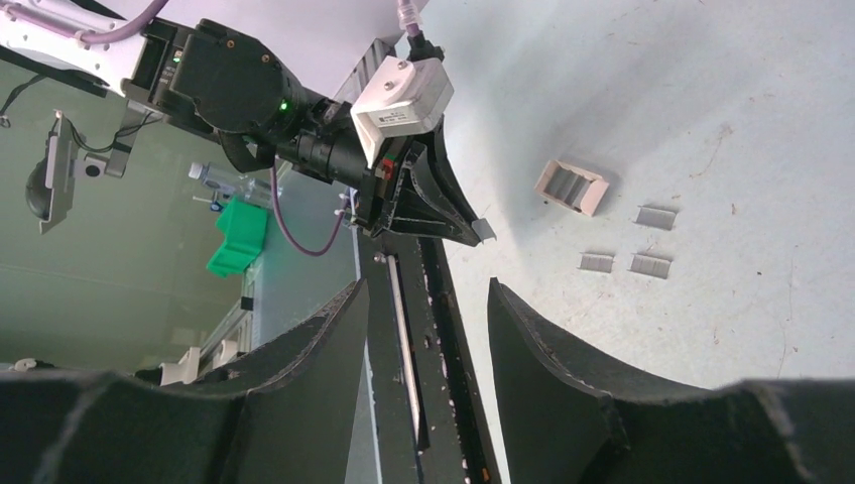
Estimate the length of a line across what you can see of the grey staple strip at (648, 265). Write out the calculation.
Actual size ≈ 2.5 cm
Opposite edges: (631, 262), (668, 270)
Apparent size = √((668 - 631)² + (270 - 262)²) = 38 px
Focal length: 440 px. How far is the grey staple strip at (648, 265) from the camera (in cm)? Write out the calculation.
Distance from the camera = focal length · actual size / apparent size = 440 · 2.5 / 38 = 28.9 cm
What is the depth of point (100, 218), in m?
1.404
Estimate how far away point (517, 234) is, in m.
0.406
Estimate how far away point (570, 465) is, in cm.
6.4
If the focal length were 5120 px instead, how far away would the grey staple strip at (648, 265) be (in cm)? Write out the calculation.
Distance from the camera = focal length · actual size / apparent size = 5120 · 2.5 / 38 = 336.8 cm
